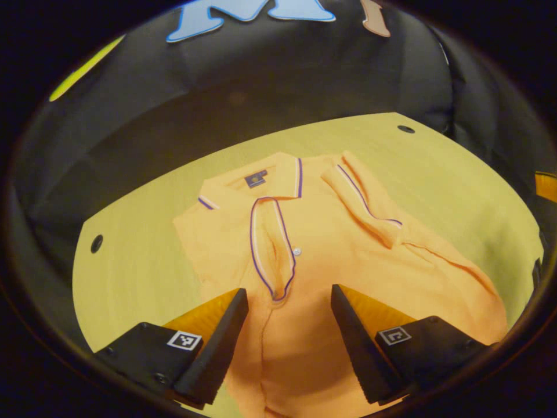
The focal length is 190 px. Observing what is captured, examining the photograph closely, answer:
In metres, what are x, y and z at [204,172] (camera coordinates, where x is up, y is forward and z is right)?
(0.091, 0.375, -0.161)

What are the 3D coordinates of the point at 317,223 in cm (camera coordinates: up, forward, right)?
(-2.0, 21.8, 4.7)

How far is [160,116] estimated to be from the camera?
1.004ft

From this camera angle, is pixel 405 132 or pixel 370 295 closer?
pixel 370 295

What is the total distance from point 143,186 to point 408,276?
0.571 m

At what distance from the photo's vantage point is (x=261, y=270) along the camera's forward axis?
0.570 ft

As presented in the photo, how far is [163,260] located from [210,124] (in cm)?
34.6

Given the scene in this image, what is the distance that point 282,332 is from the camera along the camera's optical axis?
13.4 centimetres

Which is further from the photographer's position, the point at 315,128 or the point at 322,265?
the point at 315,128

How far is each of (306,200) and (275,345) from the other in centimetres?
20.2

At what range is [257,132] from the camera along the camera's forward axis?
1.445ft

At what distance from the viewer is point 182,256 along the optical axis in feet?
0.719

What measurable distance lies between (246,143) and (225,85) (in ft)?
0.590

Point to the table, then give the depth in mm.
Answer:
(134, 262), 224 mm

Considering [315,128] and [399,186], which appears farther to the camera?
[315,128]

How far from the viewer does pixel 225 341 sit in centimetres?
7.3

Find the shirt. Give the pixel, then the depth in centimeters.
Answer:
(332,262), 17.9 centimeters

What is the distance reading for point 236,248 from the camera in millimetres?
206

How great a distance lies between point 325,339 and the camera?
123mm
